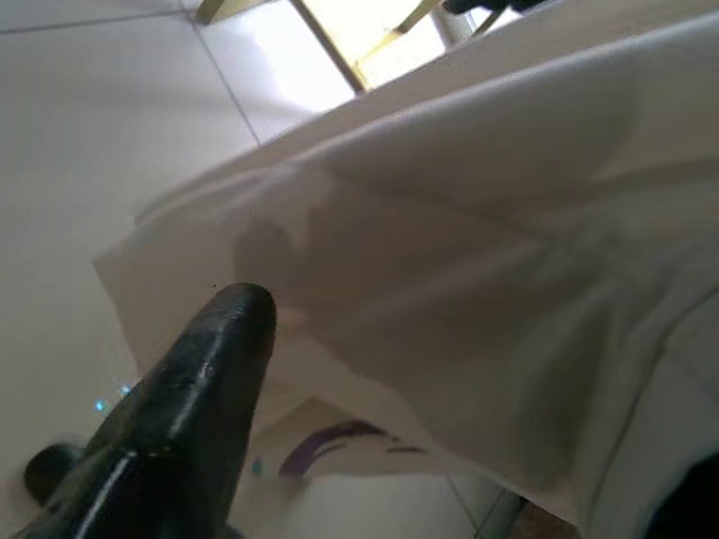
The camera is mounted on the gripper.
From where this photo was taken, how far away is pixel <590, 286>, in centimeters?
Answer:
9.2 centimeters.
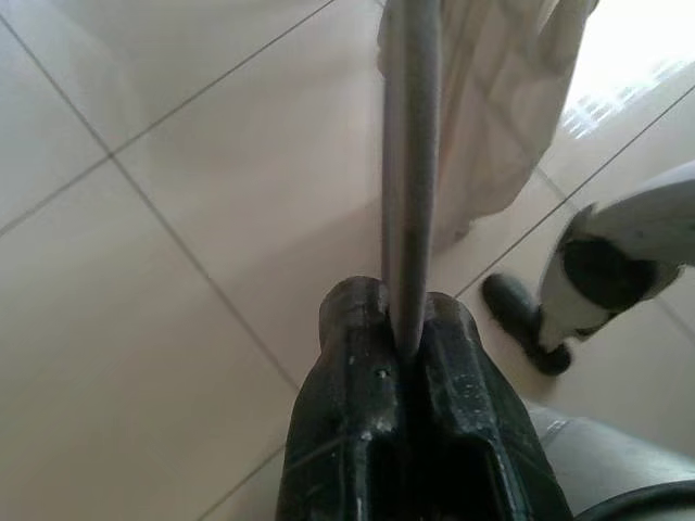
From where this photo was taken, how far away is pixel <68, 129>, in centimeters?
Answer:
76.3 centimeters.
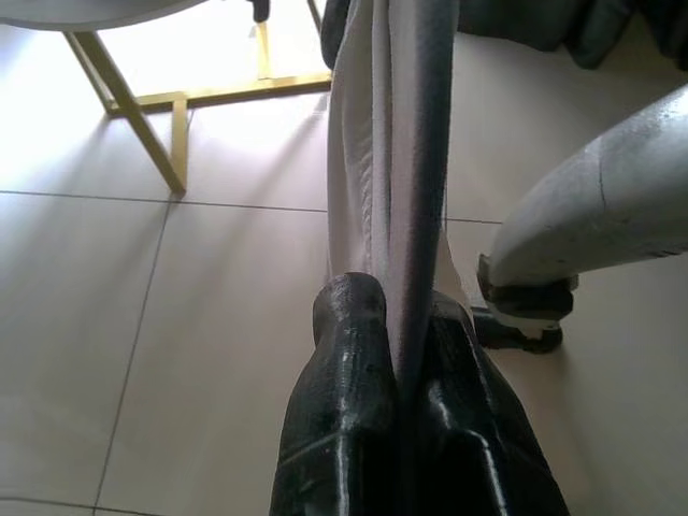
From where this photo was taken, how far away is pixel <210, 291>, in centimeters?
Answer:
83.7 centimeters.
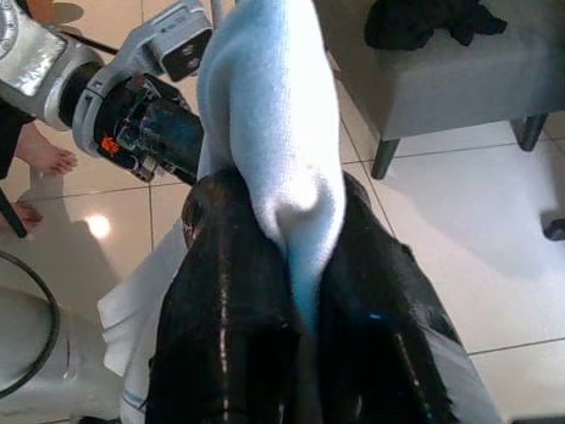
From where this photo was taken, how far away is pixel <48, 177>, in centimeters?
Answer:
115.5 centimeters.
